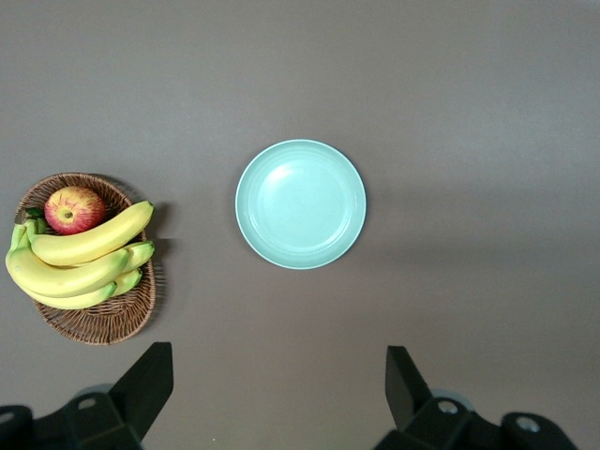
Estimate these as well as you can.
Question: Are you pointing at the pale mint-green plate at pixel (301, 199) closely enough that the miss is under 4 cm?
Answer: no

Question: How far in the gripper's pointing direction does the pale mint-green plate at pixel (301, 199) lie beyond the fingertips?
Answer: 41 cm ahead.

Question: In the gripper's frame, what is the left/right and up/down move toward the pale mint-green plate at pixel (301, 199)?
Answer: The gripper should go 1 cm right and 7 cm up.

